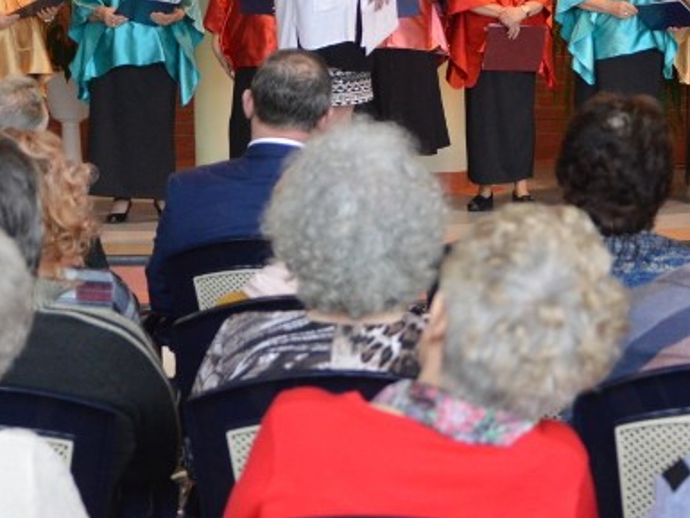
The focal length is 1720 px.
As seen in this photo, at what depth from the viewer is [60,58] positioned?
343 inches

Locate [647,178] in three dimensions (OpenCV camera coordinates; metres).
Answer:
(0.55, -0.15, 3.10)

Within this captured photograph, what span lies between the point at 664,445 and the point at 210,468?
610 mm

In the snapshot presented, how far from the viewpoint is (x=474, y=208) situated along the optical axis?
7932mm

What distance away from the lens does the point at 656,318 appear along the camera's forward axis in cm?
261

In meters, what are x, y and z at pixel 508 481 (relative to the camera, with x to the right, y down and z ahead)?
(0.18, 0.24, 1.88)

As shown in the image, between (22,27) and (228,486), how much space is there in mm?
5482

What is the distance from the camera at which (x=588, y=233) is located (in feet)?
6.64

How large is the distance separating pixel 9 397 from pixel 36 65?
5468 mm

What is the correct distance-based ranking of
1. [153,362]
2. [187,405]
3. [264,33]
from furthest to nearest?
[264,33], [153,362], [187,405]

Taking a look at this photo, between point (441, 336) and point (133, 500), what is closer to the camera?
point (441, 336)

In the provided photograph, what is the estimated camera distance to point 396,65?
7859 mm

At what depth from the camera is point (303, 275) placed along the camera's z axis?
2.40m

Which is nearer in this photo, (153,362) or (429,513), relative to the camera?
(429,513)

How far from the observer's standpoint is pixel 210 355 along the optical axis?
251 cm

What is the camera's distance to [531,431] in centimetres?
192

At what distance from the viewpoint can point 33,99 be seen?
3.85 meters

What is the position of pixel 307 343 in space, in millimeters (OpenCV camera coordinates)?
(-52, 117, 2411)

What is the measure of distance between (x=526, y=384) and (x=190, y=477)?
0.90 meters

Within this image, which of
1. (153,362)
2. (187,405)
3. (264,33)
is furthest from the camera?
(264,33)

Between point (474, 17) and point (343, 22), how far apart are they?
2.93 ft

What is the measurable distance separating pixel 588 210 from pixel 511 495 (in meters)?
1.29

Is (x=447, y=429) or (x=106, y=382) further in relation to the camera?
(x=106, y=382)
